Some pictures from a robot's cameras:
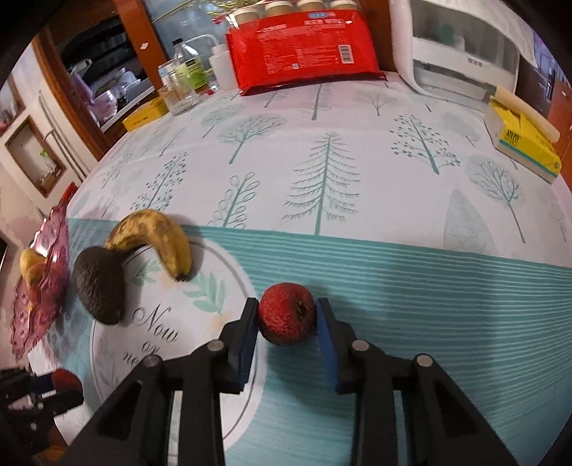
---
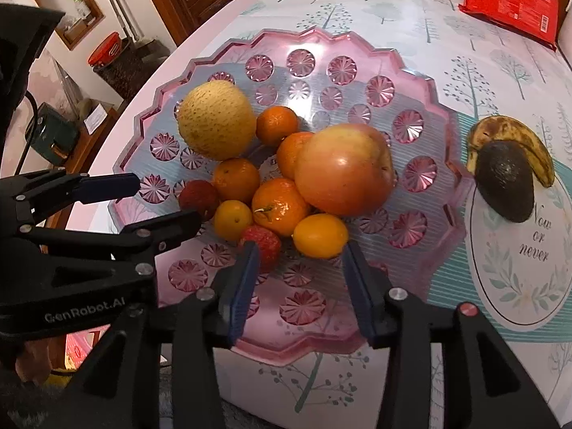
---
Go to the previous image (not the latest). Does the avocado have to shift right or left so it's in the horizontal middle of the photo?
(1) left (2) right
(2)
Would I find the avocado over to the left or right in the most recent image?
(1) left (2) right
(2)
